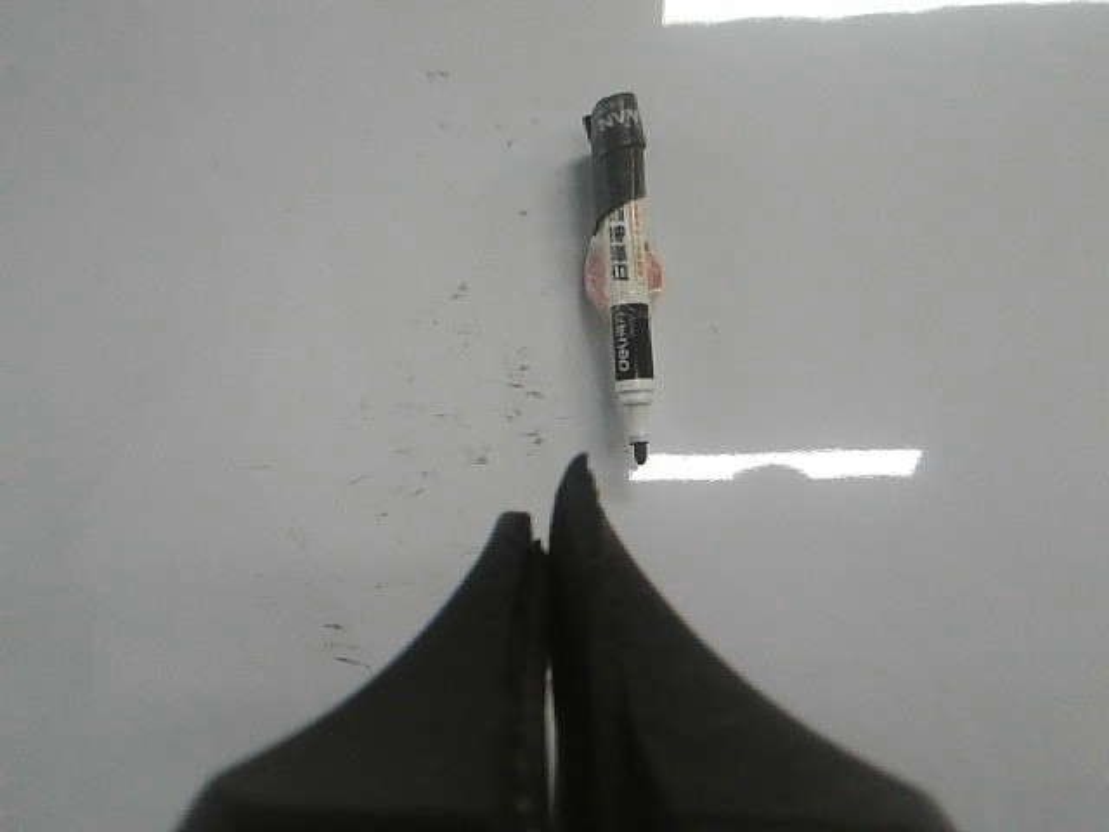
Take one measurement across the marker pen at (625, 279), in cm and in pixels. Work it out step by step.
Real span ≈ 2.9 cm
Edge pixels: (584, 279), (661, 279)
Apparent span = 661 - 584 = 77 px
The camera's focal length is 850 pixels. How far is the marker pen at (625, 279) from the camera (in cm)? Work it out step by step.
Distance from the camera = focal length · real span / apparent span = 850 · 2.9 / 77 = 32.0 cm
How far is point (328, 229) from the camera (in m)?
0.34
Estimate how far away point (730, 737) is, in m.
0.07
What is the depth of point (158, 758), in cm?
31.0
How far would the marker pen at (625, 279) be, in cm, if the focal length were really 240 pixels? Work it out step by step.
Distance from the camera = focal length · real span / apparent span = 240 · 2.9 / 77 = 9.0 cm
